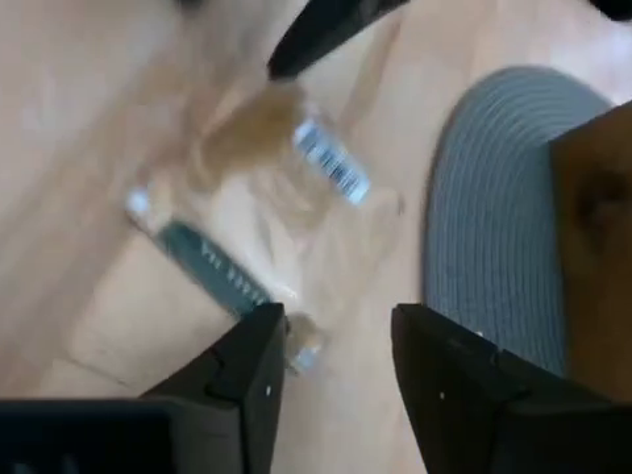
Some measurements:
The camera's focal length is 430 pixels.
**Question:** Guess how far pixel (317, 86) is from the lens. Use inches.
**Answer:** The depth is 6.4 in.

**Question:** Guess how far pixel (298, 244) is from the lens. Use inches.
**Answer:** The depth is 5.3 in.

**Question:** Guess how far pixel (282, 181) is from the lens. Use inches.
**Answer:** The depth is 5.4 in.

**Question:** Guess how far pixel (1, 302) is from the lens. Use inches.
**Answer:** The depth is 3.4 in.

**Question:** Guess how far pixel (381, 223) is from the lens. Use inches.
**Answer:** The depth is 6.3 in.

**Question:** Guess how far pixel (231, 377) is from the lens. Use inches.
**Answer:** The depth is 2.6 in.

